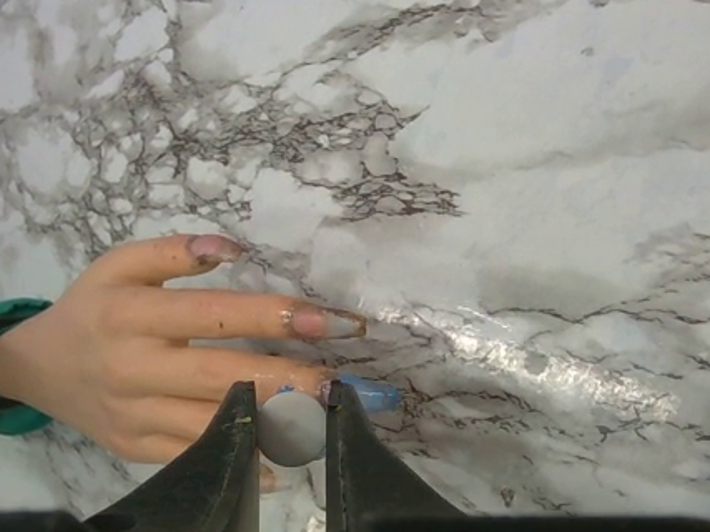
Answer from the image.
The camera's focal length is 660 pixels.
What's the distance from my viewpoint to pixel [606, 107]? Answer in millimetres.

264 mm, roughly.

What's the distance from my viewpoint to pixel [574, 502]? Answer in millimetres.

228 mm, roughly.

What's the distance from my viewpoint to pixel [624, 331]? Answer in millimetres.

236 mm, roughly.

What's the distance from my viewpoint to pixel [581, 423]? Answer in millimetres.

234 mm, roughly.

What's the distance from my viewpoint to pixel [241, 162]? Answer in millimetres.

368 mm, roughly.

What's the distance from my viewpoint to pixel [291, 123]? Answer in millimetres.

355 mm, roughly.

